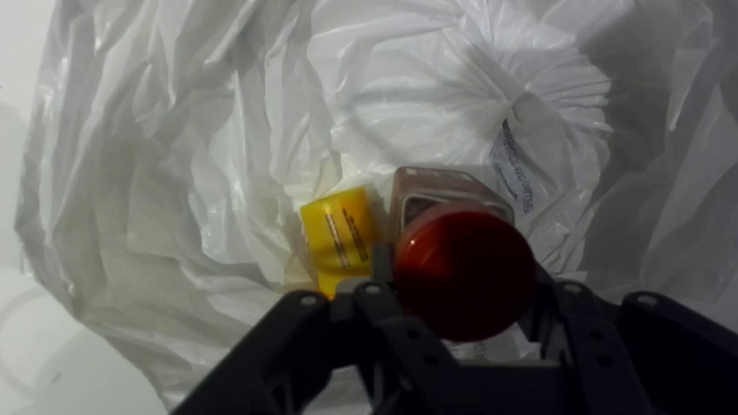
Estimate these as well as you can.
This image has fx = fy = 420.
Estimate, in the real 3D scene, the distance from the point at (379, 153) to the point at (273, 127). In the real scene, the point at (379, 153) and the point at (273, 127) are separated by 6.0 cm, point to point.
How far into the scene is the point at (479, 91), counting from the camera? Measured from the camera, the point at (479, 91) is 22.8 cm away.
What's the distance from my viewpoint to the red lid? The red lid sits 13.2 cm from the camera.
